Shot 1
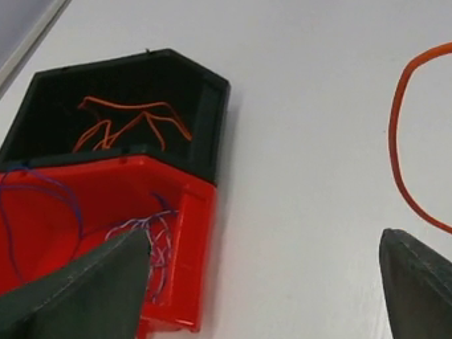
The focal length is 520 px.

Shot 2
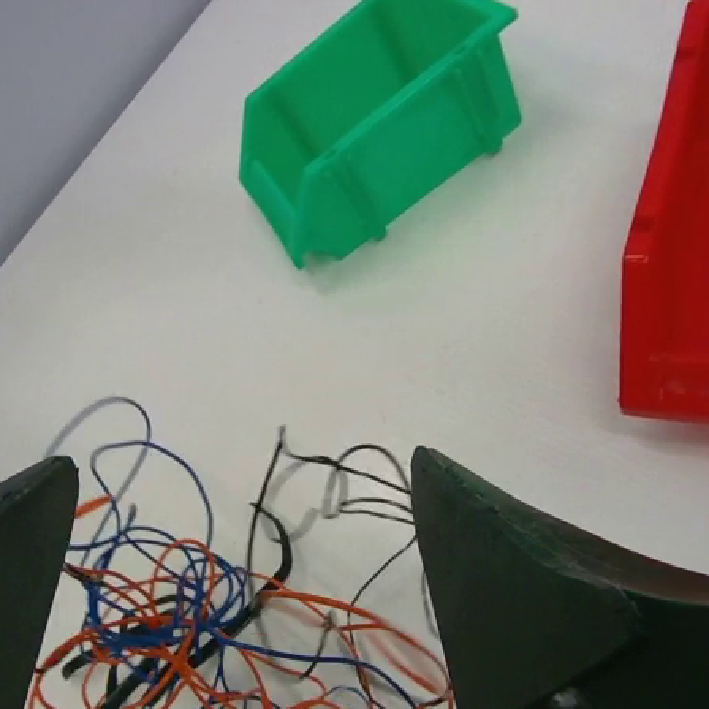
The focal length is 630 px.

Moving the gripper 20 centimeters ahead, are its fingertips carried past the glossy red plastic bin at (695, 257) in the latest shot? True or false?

True

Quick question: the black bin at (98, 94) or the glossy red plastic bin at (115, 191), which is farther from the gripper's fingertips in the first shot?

The black bin

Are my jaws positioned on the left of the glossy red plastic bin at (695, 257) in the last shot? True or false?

True

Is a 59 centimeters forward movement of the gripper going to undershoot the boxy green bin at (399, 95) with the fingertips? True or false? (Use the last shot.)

False

